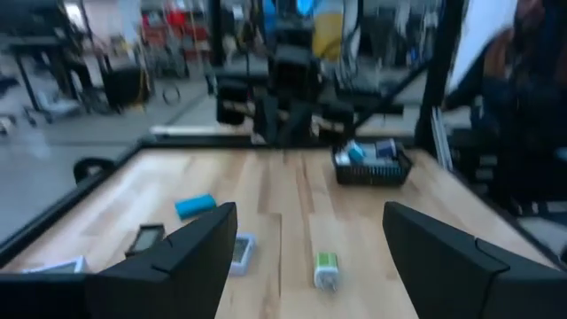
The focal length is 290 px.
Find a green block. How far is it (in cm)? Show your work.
Position in the image: (327, 271)
Edge pixels: (326, 252), (326, 289)
Apparent span = 289 - 252 = 37 px
Physical span: about 4.3 cm
Depth = focal length * physical span / apparent span = 290 * 4.3 / 37 = 33.7 cm
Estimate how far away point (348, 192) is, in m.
0.542
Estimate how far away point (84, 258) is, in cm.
36.5
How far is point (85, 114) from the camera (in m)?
4.005
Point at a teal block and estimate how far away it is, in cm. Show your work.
Position in the image: (196, 206)
Edge pixels: (177, 211), (215, 201)
Apparent span = sqrt((215 - 177)^2 + (211 - 201)^2) = 39 px
Physical span: about 6.3 cm
Depth = focal length * physical span / apparent span = 290 * 6.3 / 39 = 46.8 cm
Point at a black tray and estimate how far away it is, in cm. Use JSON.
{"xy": [372, 164], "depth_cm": 54.4}
